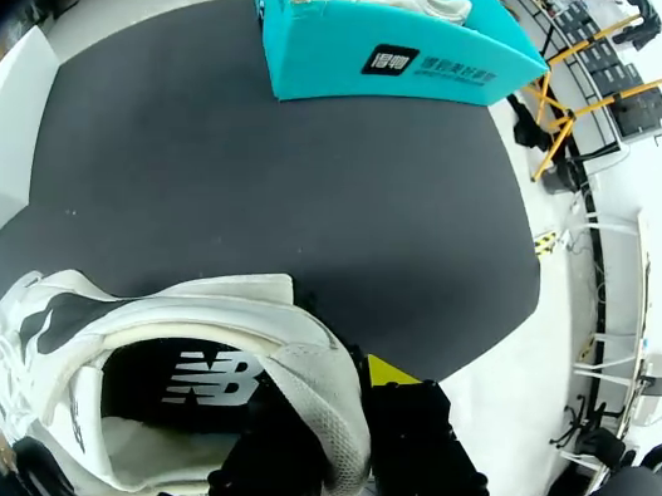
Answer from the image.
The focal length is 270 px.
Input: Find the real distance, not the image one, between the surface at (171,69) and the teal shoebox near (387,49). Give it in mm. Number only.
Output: 288
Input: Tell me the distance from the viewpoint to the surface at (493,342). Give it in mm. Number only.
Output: 344
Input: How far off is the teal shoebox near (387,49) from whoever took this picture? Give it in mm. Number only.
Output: 226
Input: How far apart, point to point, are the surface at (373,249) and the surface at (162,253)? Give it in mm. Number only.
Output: 238
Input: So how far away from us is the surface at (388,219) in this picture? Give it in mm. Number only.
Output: 313
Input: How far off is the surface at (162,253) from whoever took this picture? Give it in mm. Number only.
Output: 245
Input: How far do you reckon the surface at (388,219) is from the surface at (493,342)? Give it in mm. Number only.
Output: 261
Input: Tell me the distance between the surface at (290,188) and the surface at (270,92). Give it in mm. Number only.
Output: 138
